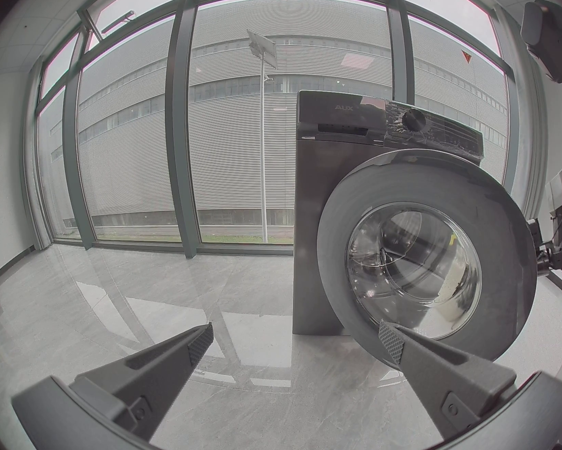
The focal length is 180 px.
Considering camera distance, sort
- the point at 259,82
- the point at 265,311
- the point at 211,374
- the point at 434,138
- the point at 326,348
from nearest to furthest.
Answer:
the point at 434,138
the point at 211,374
the point at 326,348
the point at 265,311
the point at 259,82

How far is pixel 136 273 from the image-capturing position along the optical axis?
1.049 m

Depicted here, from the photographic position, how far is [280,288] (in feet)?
3.114

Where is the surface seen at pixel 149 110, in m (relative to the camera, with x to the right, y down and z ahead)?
(-0.986, -0.867, 1.031)

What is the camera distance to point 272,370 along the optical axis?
511 mm

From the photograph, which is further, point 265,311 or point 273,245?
point 273,245

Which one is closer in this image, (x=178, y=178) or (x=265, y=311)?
(x=265, y=311)

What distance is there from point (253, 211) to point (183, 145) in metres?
0.675

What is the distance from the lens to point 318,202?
0.449m

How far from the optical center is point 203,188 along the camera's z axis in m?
1.235

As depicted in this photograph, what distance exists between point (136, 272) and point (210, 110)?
1.235m

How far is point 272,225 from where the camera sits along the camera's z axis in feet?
4.228

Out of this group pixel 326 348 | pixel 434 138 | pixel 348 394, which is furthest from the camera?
pixel 326 348

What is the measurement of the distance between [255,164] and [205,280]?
80.1 cm

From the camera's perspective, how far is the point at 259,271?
1.109 meters

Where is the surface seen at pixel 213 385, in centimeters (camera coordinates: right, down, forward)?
(-23.9, 53.8, 44.6)

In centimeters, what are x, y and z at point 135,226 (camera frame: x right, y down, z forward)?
(-132.5, -0.8, 137.5)

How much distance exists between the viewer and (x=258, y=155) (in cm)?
112.9

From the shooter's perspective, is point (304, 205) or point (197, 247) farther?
point (197, 247)

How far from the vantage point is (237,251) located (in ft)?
4.294

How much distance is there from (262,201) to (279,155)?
0.328 m

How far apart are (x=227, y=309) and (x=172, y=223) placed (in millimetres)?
921

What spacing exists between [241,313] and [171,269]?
687mm
